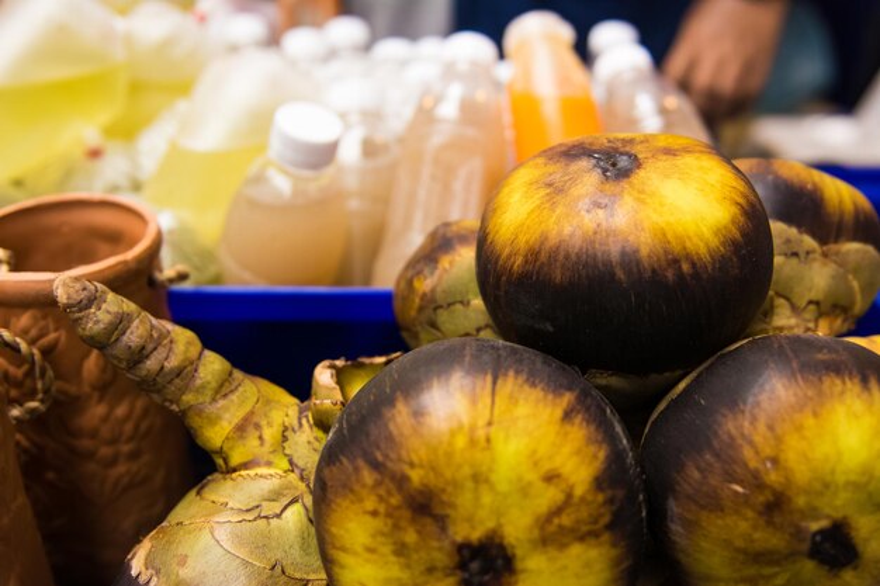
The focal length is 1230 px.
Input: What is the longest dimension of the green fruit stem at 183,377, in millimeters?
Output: 119 mm end to end.
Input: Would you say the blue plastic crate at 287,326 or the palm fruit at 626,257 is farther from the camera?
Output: The blue plastic crate is the more distant one.
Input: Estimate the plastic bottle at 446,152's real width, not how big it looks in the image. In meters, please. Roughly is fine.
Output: 0.06 m or so.
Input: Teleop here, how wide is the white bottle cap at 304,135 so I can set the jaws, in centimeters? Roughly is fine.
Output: Something like 4 cm.
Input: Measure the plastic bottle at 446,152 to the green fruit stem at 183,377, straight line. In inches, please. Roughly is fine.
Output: Around 11 in.
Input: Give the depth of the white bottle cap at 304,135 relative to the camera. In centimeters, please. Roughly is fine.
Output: 60 cm from the camera.
